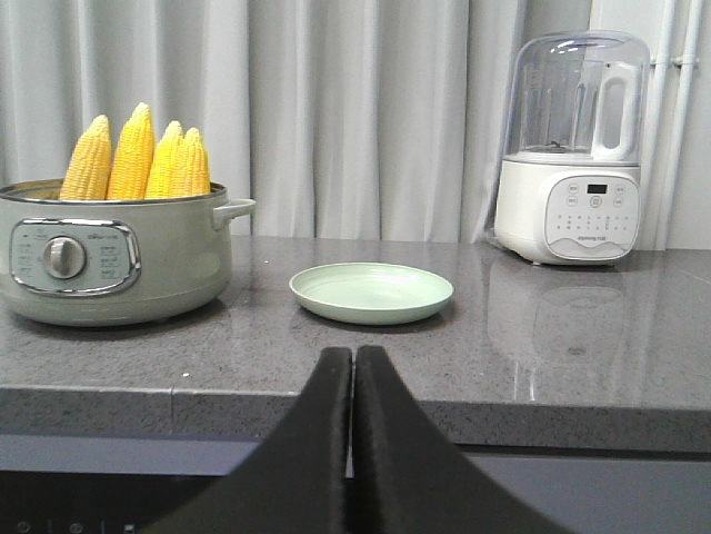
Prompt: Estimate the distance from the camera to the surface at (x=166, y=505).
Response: 48.9 cm.

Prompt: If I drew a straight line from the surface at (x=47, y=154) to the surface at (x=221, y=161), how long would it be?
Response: 32.6 cm.

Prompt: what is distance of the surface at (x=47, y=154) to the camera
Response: 103.9 cm.

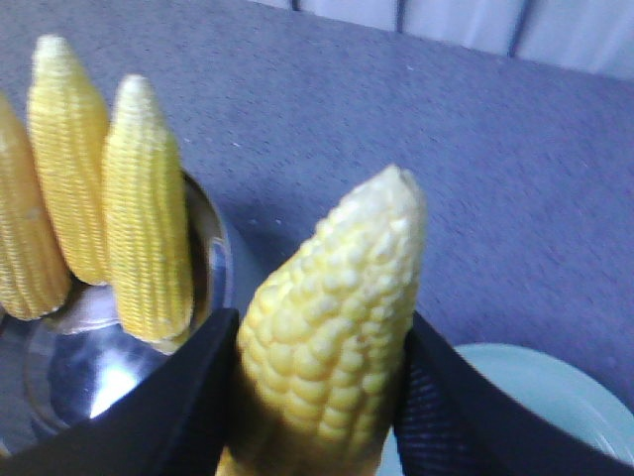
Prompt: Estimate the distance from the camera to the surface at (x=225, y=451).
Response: 7.8 cm.

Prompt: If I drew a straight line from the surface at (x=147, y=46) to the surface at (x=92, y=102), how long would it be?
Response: 34.7 cm.

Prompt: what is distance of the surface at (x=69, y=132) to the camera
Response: 27.2 cm.

